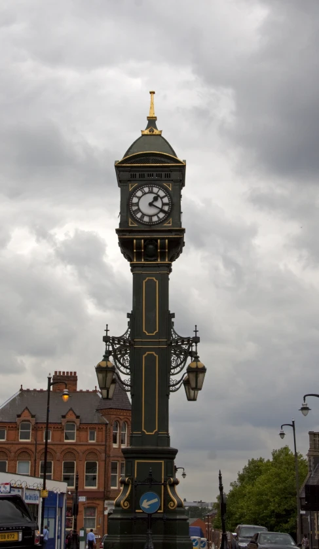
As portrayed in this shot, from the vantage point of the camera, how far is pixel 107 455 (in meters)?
62.1

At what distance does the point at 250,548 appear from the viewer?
21.3 metres

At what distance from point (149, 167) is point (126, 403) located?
45882 mm

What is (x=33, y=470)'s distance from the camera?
61500 millimetres

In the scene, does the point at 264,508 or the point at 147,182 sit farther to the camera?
the point at 264,508

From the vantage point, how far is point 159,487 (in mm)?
18891

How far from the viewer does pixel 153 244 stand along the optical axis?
20.7m

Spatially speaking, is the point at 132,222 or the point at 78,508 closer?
the point at 132,222

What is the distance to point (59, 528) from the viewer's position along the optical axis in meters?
42.8

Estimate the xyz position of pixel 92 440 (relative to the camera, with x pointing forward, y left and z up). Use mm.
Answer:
(62781, 5721, -14109)

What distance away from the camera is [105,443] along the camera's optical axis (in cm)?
6238

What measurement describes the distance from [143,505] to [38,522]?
24086mm

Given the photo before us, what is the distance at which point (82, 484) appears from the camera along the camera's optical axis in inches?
2410

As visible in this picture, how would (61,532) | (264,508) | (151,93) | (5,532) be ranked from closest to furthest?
1. (5,532)
2. (151,93)
3. (61,532)
4. (264,508)

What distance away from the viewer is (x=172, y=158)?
69.4ft

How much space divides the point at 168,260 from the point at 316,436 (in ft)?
196

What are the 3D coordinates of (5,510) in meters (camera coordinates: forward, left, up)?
(14.20, 2.95, -4.52)

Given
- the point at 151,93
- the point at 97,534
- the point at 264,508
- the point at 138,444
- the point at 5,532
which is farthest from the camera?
the point at 264,508

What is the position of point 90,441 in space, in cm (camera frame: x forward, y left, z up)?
(6269, 588, -1414)

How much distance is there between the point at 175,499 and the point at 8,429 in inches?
1827

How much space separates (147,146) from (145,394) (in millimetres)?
7251

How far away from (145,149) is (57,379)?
46625 millimetres

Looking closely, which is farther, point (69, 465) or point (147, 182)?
point (69, 465)
